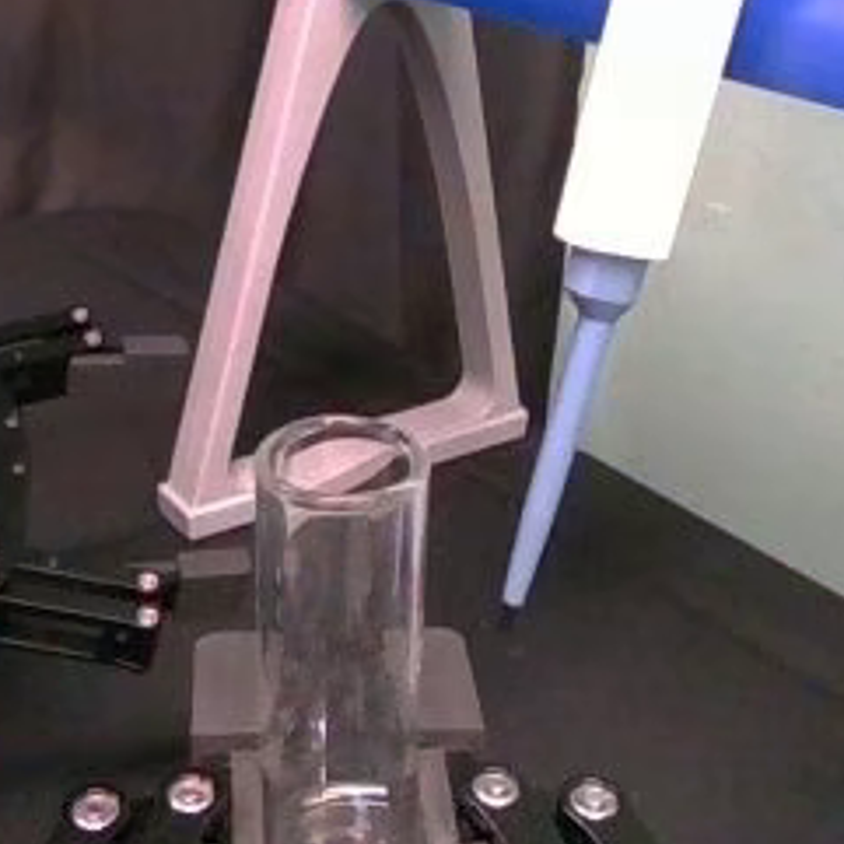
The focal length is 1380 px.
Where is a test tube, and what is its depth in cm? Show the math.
Location: (341, 614)
Endpoints: (268, 687), (415, 685)
Span in the image = √((415 - 268)² + (687 - 685)²) = 147 px
Real span ≈ 1.5 cm
Distance from the camera = focal length × real span / span in the image = 1380 × 1.5 / 147 = 14.1 cm
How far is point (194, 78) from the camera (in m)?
0.838
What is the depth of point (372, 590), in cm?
13.4
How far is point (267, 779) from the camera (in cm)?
14.2
